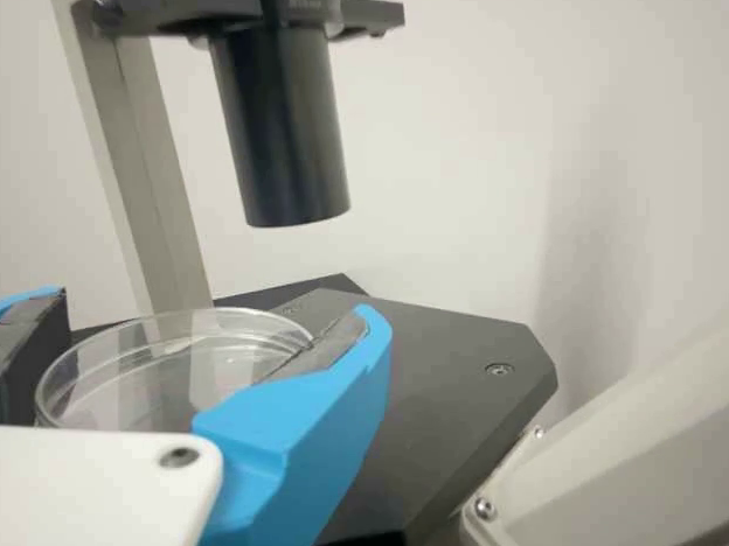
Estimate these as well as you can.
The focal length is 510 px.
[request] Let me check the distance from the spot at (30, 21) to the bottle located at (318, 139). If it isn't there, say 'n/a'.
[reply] n/a
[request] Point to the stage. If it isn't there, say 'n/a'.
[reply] (459, 354)
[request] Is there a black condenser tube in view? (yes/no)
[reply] yes
